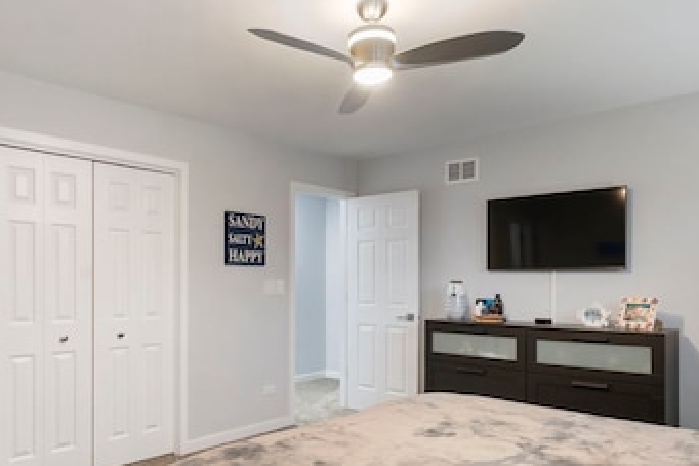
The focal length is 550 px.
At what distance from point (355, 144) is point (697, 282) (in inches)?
110

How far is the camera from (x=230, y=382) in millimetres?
4308

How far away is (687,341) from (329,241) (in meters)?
4.36

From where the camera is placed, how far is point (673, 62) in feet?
11.0

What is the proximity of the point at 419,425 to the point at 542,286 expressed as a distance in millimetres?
2540

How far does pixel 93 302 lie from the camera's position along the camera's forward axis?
355 cm

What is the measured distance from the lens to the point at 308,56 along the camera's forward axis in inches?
122

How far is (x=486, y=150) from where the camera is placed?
15.7 ft

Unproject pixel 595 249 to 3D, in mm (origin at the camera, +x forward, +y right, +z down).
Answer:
(4109, 1752, 144)

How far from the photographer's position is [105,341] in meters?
3.59

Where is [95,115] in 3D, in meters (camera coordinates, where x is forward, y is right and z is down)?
(3.62, -1.70, -0.76)

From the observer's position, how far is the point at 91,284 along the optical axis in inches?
140

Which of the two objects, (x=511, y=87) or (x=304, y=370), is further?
(x=304, y=370)

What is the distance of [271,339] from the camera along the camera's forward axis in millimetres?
4667

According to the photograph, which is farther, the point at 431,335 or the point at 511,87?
the point at 431,335

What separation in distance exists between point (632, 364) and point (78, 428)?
11.9 ft

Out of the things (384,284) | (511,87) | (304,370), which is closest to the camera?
(511,87)

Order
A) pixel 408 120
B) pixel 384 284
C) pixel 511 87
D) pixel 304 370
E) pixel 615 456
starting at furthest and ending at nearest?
pixel 304 370, pixel 384 284, pixel 408 120, pixel 511 87, pixel 615 456

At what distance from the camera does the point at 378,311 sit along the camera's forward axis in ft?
17.2

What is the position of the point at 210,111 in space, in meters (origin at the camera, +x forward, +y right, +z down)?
(4.03, -1.03, -0.86)

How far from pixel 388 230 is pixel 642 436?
10.8ft

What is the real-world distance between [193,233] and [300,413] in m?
2.17
